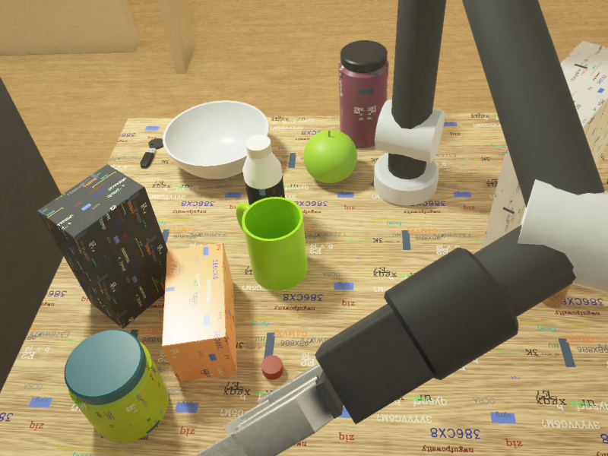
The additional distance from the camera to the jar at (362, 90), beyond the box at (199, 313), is 0.199 m.
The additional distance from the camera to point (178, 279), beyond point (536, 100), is 0.222 m.
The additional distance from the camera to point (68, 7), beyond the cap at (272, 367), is 1.784 m.
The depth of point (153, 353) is 0.637 m.
